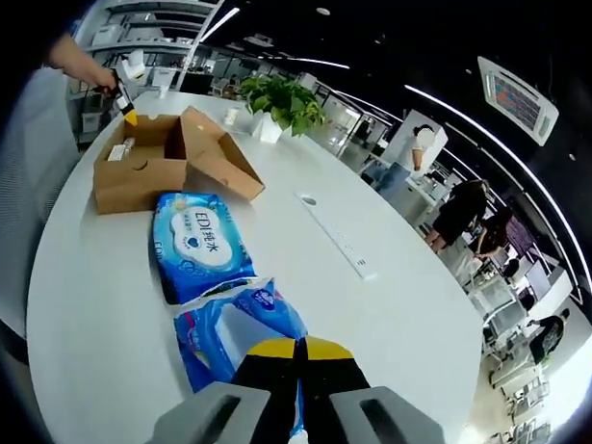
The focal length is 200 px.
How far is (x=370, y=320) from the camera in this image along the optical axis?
0.300 meters

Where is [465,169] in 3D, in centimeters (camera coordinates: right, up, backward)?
(517.2, 179.5, -451.8)

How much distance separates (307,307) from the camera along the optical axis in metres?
0.272

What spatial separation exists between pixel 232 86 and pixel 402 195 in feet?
18.854

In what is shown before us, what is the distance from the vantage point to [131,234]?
0.732 feet

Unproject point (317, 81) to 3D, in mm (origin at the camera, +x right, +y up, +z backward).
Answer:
(673, 4768, -5648)

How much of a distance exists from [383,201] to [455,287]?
0.530m

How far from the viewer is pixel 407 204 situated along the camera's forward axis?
2.864 meters

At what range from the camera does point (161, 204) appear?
24.3 cm

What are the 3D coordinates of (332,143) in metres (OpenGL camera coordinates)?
(1.163, 2.543, -6.191)

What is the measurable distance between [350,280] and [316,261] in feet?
0.253

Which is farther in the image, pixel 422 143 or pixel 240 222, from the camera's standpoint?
pixel 422 143

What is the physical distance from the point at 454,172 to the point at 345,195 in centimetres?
655.5

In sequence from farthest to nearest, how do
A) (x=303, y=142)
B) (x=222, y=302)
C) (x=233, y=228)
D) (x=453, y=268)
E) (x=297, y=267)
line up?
1. (x=453, y=268)
2. (x=303, y=142)
3. (x=297, y=267)
4. (x=233, y=228)
5. (x=222, y=302)

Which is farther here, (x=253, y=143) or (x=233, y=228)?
(x=253, y=143)

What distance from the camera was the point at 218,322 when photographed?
4.38 inches

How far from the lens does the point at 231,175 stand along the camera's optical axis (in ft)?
1.069

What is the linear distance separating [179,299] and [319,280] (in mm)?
223

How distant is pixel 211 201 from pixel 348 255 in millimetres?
295

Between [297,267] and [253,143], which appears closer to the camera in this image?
[297,267]

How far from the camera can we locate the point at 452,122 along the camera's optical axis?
140.62 inches

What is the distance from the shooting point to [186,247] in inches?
8.49

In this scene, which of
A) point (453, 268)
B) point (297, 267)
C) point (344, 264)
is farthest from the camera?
point (453, 268)
